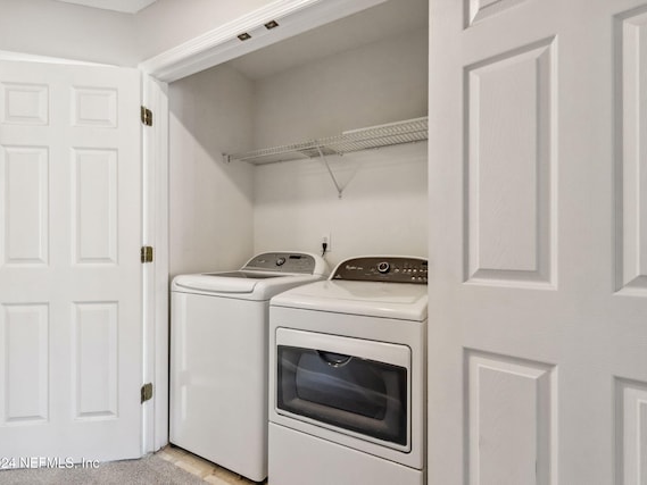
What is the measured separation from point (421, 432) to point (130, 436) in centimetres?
160

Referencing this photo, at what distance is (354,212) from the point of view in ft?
7.57

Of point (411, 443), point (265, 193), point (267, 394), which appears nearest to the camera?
point (411, 443)

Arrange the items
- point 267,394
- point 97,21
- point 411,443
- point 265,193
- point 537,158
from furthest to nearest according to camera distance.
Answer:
point 265,193, point 97,21, point 267,394, point 411,443, point 537,158

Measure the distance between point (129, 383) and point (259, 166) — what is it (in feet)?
5.38

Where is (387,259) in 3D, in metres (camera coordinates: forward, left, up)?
(1.98, -0.36, -0.10)

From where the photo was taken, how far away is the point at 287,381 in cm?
155

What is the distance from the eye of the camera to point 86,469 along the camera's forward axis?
6.11 ft

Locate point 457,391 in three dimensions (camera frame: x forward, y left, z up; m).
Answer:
(1.01, -0.39, -0.43)

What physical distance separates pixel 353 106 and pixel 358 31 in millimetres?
422

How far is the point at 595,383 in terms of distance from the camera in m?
0.79

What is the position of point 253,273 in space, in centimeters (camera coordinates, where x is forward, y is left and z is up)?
(228, 44, -20)

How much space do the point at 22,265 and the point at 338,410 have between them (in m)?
1.75

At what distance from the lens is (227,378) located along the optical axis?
177cm

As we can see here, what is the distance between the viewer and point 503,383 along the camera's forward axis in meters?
0.93

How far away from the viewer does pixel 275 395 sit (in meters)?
1.58

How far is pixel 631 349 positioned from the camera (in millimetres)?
744

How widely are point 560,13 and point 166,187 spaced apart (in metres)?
1.92

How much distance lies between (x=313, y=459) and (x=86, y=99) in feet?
6.82

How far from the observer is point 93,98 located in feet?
6.29

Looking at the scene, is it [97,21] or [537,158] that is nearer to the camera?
[537,158]

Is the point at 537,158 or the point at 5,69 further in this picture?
the point at 5,69

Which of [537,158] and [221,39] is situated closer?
[537,158]
